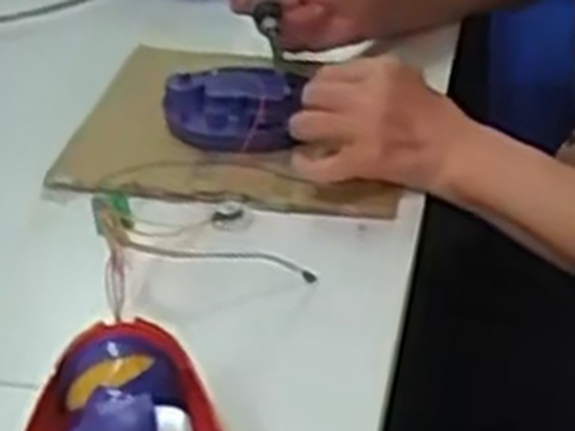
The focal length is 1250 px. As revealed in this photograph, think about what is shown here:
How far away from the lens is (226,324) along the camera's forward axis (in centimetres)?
71.4

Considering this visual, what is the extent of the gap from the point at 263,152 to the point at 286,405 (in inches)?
6.51

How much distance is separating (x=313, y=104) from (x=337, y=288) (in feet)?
0.40

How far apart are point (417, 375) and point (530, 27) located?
39.1cm

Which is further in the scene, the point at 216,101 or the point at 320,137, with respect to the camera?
the point at 216,101

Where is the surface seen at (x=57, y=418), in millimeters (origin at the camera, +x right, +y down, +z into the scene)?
(-102, 91, 568)

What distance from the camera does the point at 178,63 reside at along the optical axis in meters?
0.97

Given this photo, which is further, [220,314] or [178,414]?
[220,314]

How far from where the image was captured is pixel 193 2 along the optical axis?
1.06 m

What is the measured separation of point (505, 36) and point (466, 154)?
39.7 centimetres

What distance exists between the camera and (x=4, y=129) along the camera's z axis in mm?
927

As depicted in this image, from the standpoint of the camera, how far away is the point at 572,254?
2.511 ft

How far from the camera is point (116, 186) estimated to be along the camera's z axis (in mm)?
799

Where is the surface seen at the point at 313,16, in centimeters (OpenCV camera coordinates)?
(1.9, -14.6, 91.5)

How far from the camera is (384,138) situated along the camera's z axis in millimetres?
752

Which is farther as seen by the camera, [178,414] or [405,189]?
[405,189]

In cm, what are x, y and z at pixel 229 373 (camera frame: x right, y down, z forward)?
(-3.3, 9.1, 72.3)

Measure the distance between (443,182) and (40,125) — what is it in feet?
1.07

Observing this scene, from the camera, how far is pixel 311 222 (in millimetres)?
756

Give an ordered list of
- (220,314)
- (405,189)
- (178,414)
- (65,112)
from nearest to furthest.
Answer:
(178,414), (220,314), (405,189), (65,112)

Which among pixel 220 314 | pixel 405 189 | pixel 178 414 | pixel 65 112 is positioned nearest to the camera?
pixel 178 414

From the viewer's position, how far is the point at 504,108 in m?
1.22

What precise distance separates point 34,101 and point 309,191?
278 mm
